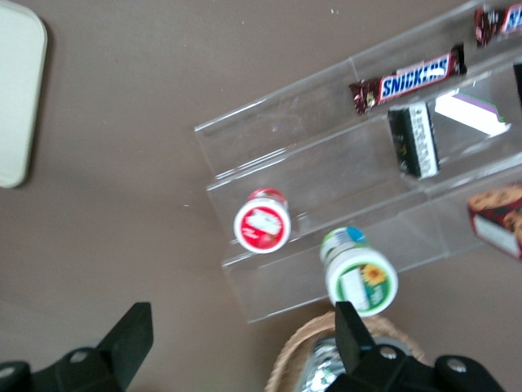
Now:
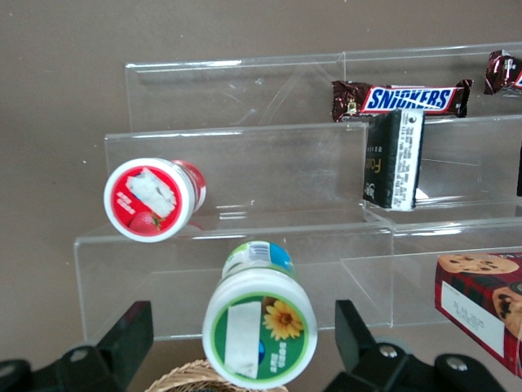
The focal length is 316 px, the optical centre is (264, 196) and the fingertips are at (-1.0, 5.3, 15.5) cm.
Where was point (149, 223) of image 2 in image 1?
[268, 240]
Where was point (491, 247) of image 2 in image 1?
[511, 176]
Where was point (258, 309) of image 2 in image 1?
[357, 273]
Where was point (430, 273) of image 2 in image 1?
[465, 213]
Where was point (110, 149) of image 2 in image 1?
[213, 196]
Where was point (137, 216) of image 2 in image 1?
[259, 238]
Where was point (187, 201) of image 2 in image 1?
[287, 220]
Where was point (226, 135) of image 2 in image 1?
[286, 159]
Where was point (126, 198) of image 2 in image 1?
[249, 230]
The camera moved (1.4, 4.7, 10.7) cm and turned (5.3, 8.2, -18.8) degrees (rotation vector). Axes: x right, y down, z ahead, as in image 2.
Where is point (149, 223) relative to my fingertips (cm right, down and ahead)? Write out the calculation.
Same point in image 1: (268, 240)
Lens distortion: small
With the camera's turn undone = (268, 240) rotated by (-5.3, -8.2, 18.8) degrees = (203, 262)
Shift in x = 203 − 149 = 54 px
Pixels from centre = 203 − 264 = -61 px
Depth = (focal length × move right − pixels from centre × move ahead) / shift = (316 × 1.4 − (-61) × 10.7) / 54 = (442.4 − (-652.7)) / 54 = 1095.1 / 54 = 20.3 cm
Right of the camera = (x − centre x) × depth / focal length = (149 − 264) × 20.3 / 316 = -7.4 cm
Down from the camera = (y − centre y) × depth / focal length = (223 − 196) × 20.3 / 316 = 1.7 cm
From the fingertips = (right, down, depth) − fingertips = (-7.4, 1.7, 20.3) − (-1.0, 5.3, 15.5) = (-6.4, -3.6, 4.8) cm
Between the fingers? no
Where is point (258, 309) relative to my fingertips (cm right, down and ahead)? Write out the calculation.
Same point in image 1: (357, 273)
Lens distortion: small
With the camera's turn undone = (357, 273) rotated by (-5.3, -8.2, 18.8) degrees = (278, 321)
Shift in x = 278 − 258 = 20 px
Pixels from centre = 278 − 264 = 14 px
Depth = (focal length × move right − pixels from centre × move ahead) / shift = (316 × 1.4 − 14 × 10.7) / 20 = (442.4 − 149.8) / 20 = 292.6 / 20 = 14.6 cm
Right of the camera = (x − centre x) × depth / focal length = (258 − 264) × 14.6 / 316 = -0.3 cm
Down from the camera = (y − centre y) × depth / focal length = (309 − 196) × 14.6 / 316 = 5.2 cm
From the fingertips = (right, down, depth) − fingertips = (-0.3, 5.2, 14.6) − (-1.0, 5.3, 15.5) = (0.7, -0.1, -0.9) cm
Between the fingers? yes
